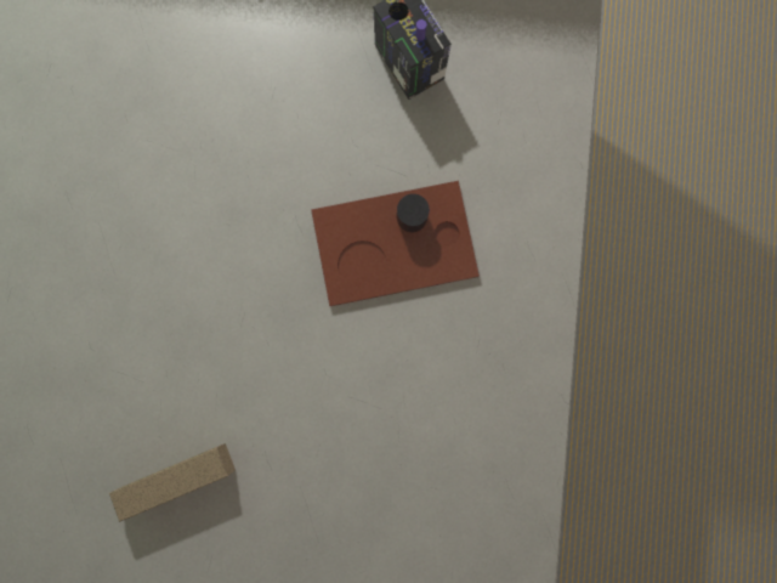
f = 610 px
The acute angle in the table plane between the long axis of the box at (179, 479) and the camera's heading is 69°.
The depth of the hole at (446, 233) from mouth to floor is 6 millimeters.
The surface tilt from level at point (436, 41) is 1°.
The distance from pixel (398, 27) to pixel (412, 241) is 207 millimeters.
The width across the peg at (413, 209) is 32 millimeters.
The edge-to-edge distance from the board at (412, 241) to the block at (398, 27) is 100 millimeters.
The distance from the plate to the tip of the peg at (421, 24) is 20 millimeters.
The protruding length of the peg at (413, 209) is 33 millimeters.
